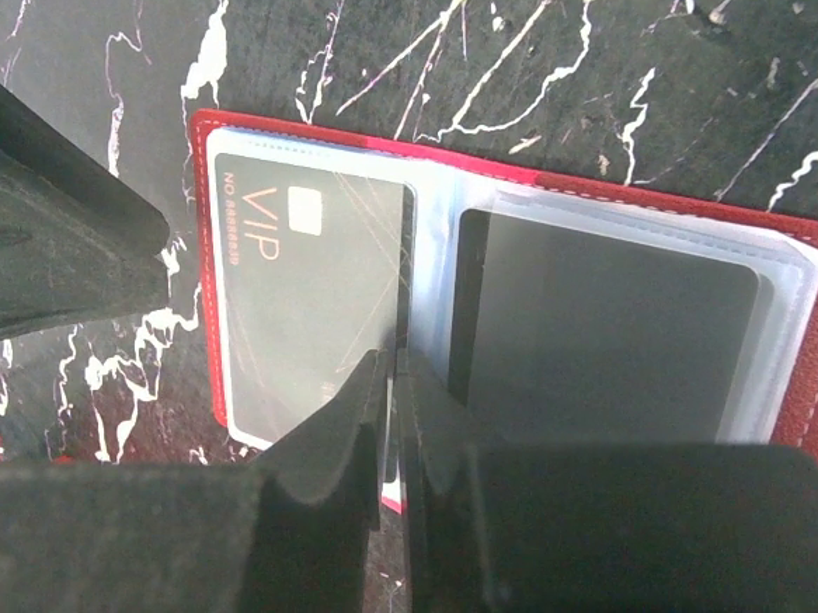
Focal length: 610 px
Is it wrong to say that the thin credit card at pixel (602, 319) sits left of the grey credit card at pixel (313, 223) from the camera's point of view?
Answer:
yes
Answer false or true: the grey credit card at pixel (313, 223) is to the right of the thin credit card at pixel (602, 319).
Answer:
false
Measuring distance in pixels from the image's bottom edge, which of the thin credit card at pixel (602, 319) or the grey credit card at pixel (313, 223) is farther?
Answer:
the grey credit card
Treated as a south-up map, would the thin credit card at pixel (602, 319) lie to the north of the grey credit card at pixel (313, 223)?
Answer:
yes
